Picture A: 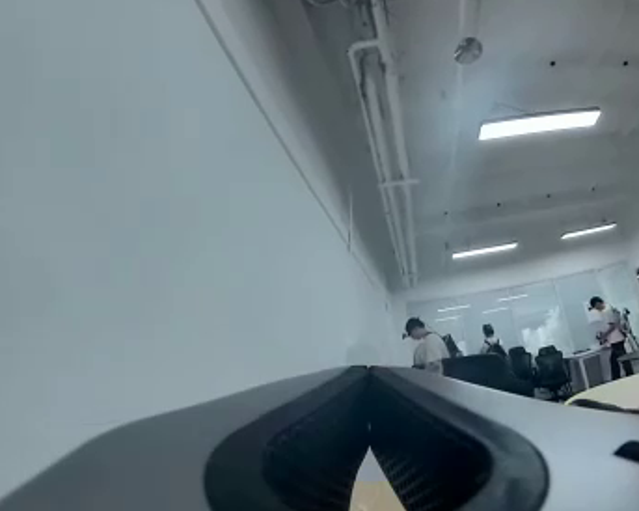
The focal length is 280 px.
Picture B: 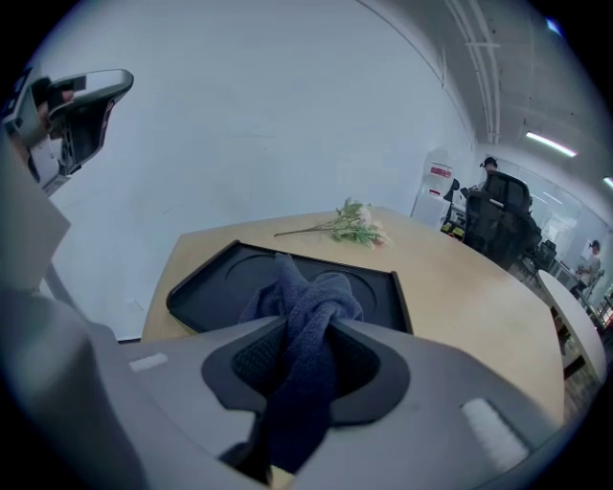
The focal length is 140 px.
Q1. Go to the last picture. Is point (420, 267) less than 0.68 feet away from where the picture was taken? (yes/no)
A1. No.

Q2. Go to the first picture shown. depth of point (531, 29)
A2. 5.3 feet.

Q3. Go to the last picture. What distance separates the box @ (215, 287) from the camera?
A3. 0.7 feet.

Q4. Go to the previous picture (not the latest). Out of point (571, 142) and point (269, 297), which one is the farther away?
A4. Point (571, 142).

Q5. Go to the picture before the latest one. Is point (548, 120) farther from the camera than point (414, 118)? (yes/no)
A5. No.

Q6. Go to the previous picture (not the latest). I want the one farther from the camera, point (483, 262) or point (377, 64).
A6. Point (483, 262).

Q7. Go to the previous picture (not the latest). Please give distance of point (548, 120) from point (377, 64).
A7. 5.2 feet.

